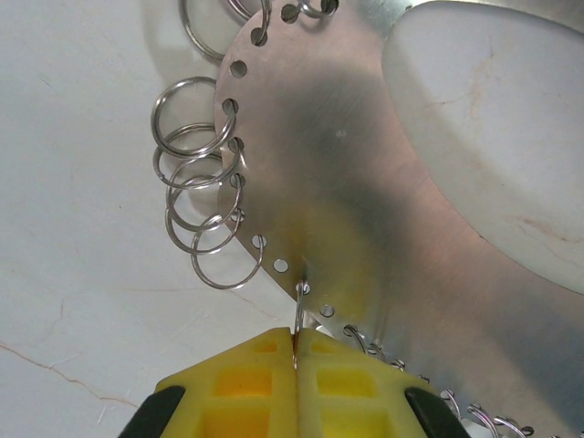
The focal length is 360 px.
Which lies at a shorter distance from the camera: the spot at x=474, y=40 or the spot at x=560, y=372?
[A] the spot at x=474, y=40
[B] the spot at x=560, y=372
A
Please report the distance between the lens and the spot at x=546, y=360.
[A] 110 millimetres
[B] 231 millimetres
A
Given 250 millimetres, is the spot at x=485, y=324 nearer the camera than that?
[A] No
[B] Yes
B
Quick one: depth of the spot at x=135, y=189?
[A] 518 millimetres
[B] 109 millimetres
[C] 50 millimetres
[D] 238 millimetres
B
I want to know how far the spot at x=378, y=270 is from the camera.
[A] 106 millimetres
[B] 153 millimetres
A
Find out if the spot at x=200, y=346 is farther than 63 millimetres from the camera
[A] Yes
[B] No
A
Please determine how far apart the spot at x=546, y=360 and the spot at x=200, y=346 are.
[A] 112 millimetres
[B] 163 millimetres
A
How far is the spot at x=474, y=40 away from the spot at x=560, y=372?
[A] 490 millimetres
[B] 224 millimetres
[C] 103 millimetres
C
